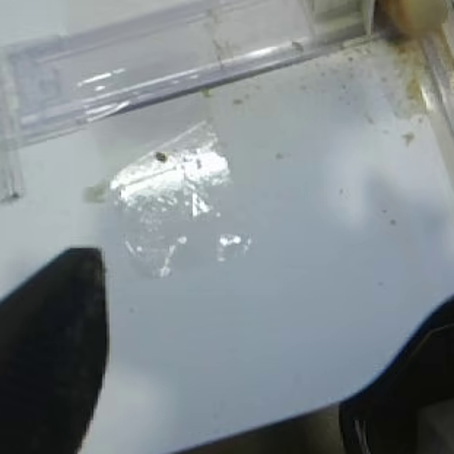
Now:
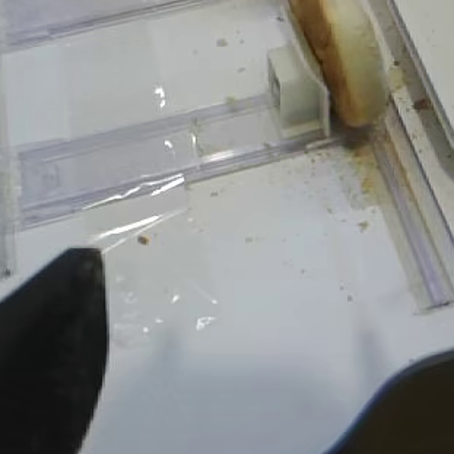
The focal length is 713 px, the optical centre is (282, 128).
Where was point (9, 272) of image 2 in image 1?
[16, 194]
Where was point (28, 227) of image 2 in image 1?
[31, 142]
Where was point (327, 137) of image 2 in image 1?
[369, 34]
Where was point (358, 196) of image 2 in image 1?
[403, 102]
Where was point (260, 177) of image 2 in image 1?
[289, 81]
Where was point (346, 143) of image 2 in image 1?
[390, 38]
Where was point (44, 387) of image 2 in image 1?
on the gripper
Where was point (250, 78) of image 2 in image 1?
out of view
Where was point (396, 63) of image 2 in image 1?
out of view
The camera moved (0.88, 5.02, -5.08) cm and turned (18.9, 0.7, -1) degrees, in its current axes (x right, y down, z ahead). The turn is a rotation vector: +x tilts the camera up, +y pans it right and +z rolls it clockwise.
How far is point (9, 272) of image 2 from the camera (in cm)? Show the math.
Match in image 1: (16, 194)
Lens distortion: small
Corrected for the turn = (16, 194) rotated by (-18.9, -0.7, 1) degrees = (-22, 444)
Parallax in y = 444 − 272 = 172 px
Pixels from centre = 444 − 128 = 316 px
Depth = (focal length × move down − pixels from centre × move ahead) ÷ parallax = (713 × 5.02 − 316 × (-5.08)) ÷ 172 = (3579.26 − (-1605.28)) ÷ 172 = 5184.54 ÷ 172 = 30.1 cm
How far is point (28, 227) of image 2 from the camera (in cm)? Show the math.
Match in image 1: (31, 142)
Lens distortion: small
Corrected for the turn = (31, 142) rotated by (-18.9, -0.7, 1) degrees = (2, 384)
Parallax in y = 384 − 227 = 157 px
Pixels from centre = 384 − 128 = 256 px
Depth = (focal length × move down − pixels from centre × move ahead) ÷ parallax = (713 × 5.02 − 256 × (-5.08)) ÷ 157 = (3579.26 − (-1300.48)) ÷ 157 = 4879.74 ÷ 157 = 31.1 cm
